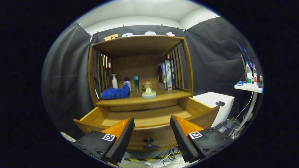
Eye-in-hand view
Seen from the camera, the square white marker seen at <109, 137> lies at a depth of 0.058 m.
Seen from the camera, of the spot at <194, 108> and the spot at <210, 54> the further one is the spot at <210, 54>.
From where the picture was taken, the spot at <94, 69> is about 0.870 m away.
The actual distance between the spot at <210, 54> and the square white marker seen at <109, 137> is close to 1.396 m.
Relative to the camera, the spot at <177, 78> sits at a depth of 0.490 m.
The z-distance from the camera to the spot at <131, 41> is 0.334 m.
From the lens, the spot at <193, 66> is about 1.067 m away.
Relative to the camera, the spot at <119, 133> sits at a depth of 0.077 m.
